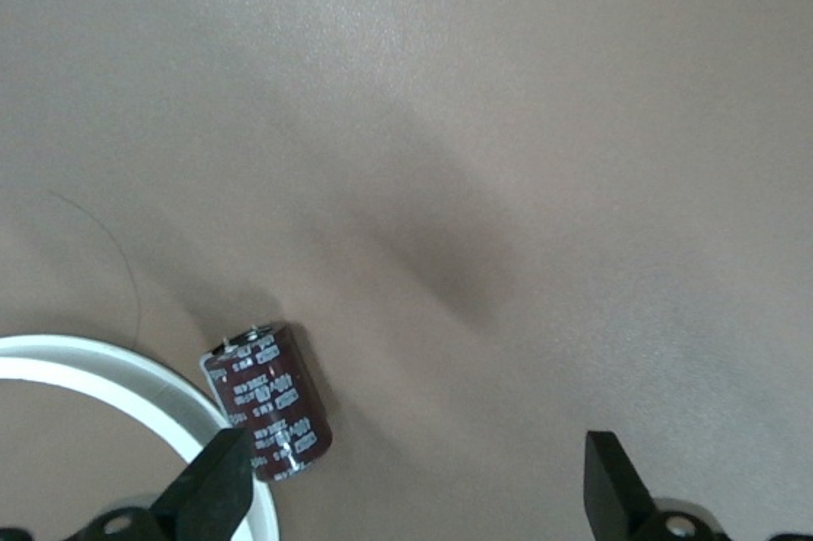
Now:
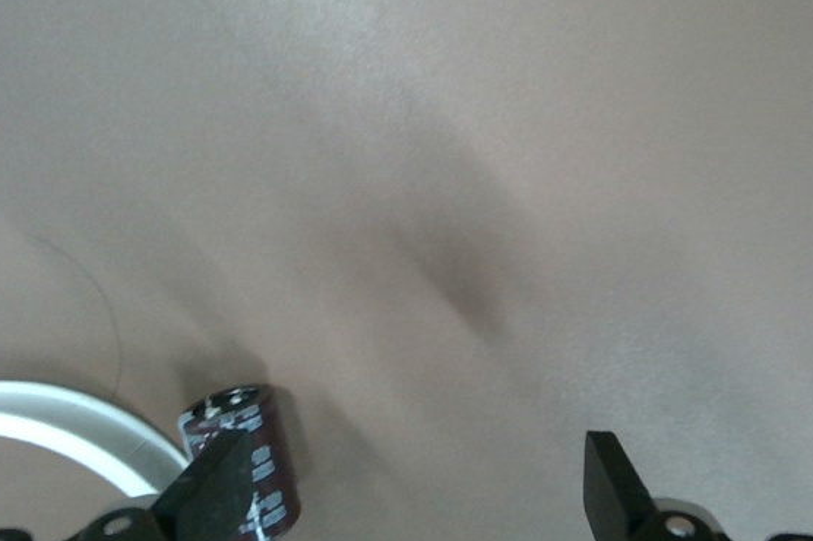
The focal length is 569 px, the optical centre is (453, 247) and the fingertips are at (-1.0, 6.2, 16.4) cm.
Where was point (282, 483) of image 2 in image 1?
[308, 410]
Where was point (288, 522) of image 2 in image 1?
[320, 449]
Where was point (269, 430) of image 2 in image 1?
[288, 359]
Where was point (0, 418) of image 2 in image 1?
[32, 365]
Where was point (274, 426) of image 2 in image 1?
[291, 355]
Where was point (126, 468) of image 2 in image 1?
[152, 407]
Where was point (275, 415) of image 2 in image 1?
[291, 347]
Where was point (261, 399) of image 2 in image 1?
[275, 331]
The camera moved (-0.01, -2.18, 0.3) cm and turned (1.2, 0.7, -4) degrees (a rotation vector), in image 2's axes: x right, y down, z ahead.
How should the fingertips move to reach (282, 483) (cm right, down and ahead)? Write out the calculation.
Same point in image 1: (308, 410)
Lens distortion: small
With the camera's turn undone = (308, 410) rotated by (-1.2, -0.7, 4) degrees = (288, 413)
Parallax in y = 413 − 483 = -70 px
Pixels from centre = 413 − 247 = 166 px
Depth = (focal length × move down − pixels from centre × move ahead) / parallax = (569 × (-2.18) − 166 × 0.3) / (-70) = (-1240.42 − 49.8) / (-70) = -1290.22 / (-70) = 18.4 cm
Right of the camera = (x − centre x) × depth / focal length = (282 − 453) × 18.4 / 569 = -5.5 cm
Down from the camera = (y − centre y) × depth / focal length = (483 − 247) × 18.4 / 569 = 7.6 cm
Offset = (right, down, depth) − fingertips = (-5.5, 7.6, 18.4) − (-1.0, 6.2, 16.4) = (-4.5, 1.4, 2.0) cm
Between the fingers? no
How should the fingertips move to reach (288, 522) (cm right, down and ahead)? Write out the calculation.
Same point in image 1: (320, 449)
Lens distortion: small
With the camera's turn undone = (320, 449) rotated by (-1.2, -0.7, 4) degrees = (297, 453)
Parallax in y = 453 − 522 = -69 px
Pixels from centre = 453 − 247 = 206 px
Depth = (focal length × move down − pixels from centre × move ahead) / parallax = (569 × (-2.18) − 206 × 0.3) / (-69) = (-1240.42 − 61.8) / (-69) = -1302.22 / (-69) = 18.9 cm
Right of the camera = (x − centre x) × depth / focal length = (288 − 453) × 18.9 / 569 = -5.5 cm
Down from the camera = (y − centre y) × depth / focal length = (522 − 247) × 18.9 / 569 = 9.1 cm
Offset = (right, down, depth) − fingertips = (-5.5, 9.1, 18.9) − (-1.0, 6.2, 16.4) = (-4.5, 2.9, 2.5) cm
Between the fingers? no
